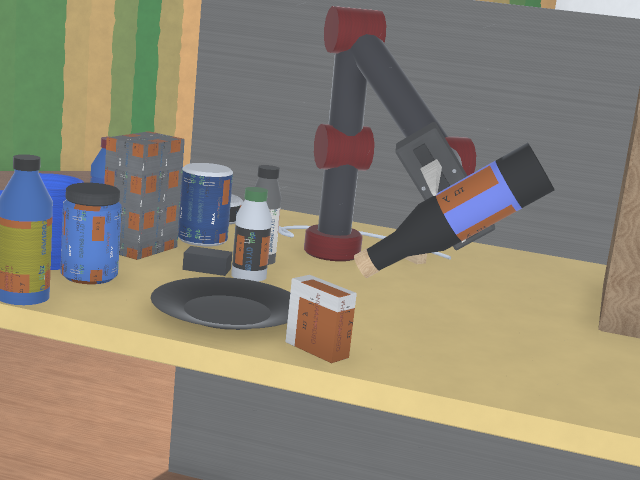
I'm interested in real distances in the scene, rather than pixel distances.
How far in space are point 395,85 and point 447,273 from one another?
28.6 centimetres

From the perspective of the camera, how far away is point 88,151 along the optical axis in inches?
183.13

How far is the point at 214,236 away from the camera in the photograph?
149.0 cm

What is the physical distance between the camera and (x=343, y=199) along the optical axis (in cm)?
147.9

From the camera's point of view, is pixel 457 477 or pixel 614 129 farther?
pixel 457 477

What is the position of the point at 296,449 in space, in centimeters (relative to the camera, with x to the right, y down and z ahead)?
(-4.6, 41.0, 200.5)

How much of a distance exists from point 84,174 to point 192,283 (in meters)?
3.458

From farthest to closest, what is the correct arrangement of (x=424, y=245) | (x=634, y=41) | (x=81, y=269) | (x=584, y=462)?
(x=584, y=462), (x=634, y=41), (x=81, y=269), (x=424, y=245)

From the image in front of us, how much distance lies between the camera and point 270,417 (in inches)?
78.94

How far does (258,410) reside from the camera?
200.9 cm

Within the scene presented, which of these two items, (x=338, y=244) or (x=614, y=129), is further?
(x=614, y=129)

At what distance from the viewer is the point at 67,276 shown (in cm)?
127.6

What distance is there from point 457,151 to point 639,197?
24.7 centimetres

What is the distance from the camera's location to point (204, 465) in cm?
207.2

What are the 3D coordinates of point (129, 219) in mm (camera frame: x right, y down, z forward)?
(-258, -28, 1388)

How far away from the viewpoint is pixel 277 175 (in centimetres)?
141.4

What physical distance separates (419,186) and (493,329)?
20.1 cm
